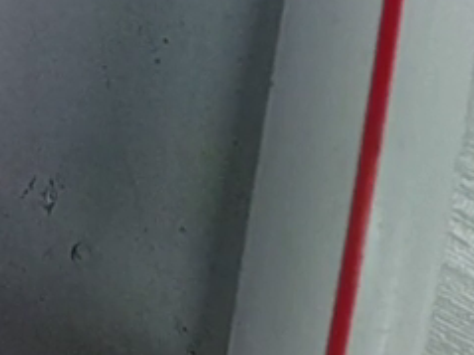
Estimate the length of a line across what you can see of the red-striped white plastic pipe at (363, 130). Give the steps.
Real span: about 2.7 cm
Edge pixels: (267, 115), (459, 146)
Apparent span = sqrt((459 - 267)^2 + (146 - 115)^2) = 194 px
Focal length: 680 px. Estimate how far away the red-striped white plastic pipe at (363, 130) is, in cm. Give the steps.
Depth = focal length * real span / apparent span = 680 * 2.7 / 194 = 9.5 cm
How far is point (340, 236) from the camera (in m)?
0.09
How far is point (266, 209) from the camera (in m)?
0.09
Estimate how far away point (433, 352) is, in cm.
9.4
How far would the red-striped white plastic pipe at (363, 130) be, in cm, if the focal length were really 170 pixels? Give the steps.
Depth = focal length * real span / apparent span = 170 * 2.7 / 194 = 2.4 cm
